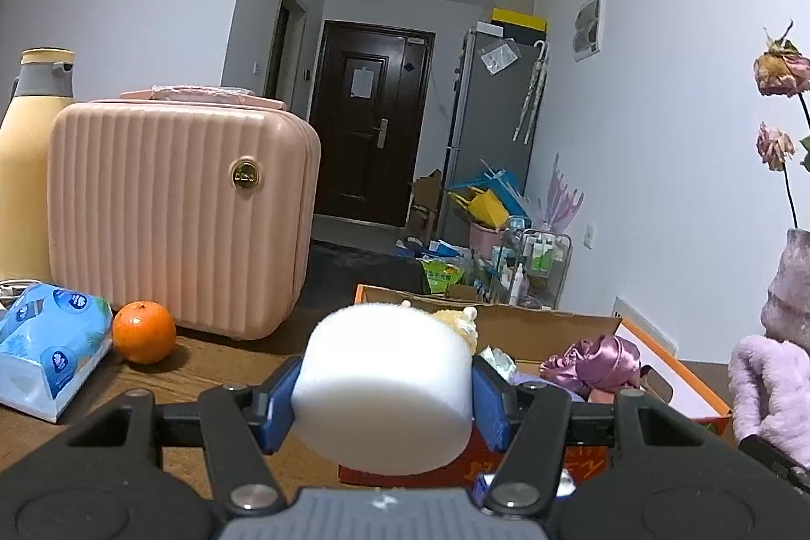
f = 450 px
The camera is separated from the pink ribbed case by 39.8 centimetres.
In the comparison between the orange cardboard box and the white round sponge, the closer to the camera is the white round sponge.
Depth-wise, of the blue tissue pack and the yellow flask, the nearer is the blue tissue pack.
